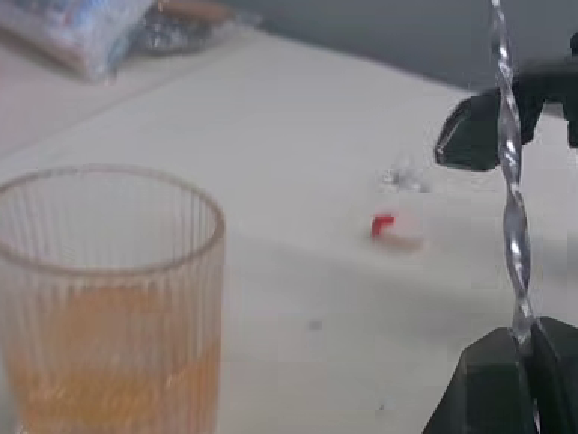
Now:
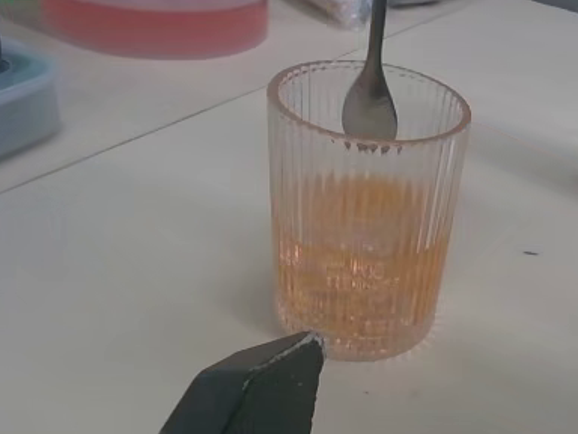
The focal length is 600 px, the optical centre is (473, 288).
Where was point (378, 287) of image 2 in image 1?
[141, 412]
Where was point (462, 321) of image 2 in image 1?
[247, 418]
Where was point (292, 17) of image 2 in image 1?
[23, 70]
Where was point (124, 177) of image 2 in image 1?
out of view
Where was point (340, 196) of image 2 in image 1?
[80, 332]
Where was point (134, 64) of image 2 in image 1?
out of view
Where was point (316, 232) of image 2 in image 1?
[56, 370]
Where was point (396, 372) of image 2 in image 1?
out of view
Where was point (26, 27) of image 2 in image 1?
out of view
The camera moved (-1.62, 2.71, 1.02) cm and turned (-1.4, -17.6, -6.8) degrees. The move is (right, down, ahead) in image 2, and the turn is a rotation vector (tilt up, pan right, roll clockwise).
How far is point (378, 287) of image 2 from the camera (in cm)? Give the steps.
In image 1: (141, 412)
Lens distortion: small
Without the rotation = (141, 412) rotated by (1.4, 17.6, 6.8) degrees = (343, 359)
Parallax in y = 359 − 287 = 72 px
Pixels from centre = 359 − 288 = 71 px
Depth = (focal length × move down − pixels from centre × move ahead) / parallax = (600 × 2.71 − 71 × 1.02) / 72 = (1626 − 72.42) / 72 = 1553.58 / 72 = 21.6 cm
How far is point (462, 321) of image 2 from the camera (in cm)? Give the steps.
In image 1: (247, 418)
Lens distortion: small
Without the rotation = (247, 418) rotated by (1.4, 17.6, 6.8) degrees = (430, 379)
Parallax in y = 379 − 321 = 58 px
Pixels from centre = 379 − 288 = 91 px
Depth = (focal length × move down − pixels from centre × move ahead) / parallax = (600 × 2.71 − 91 × 1.02) / 58 = (1626 − 92.82) / 58 = 1533.18 / 58 = 26.4 cm
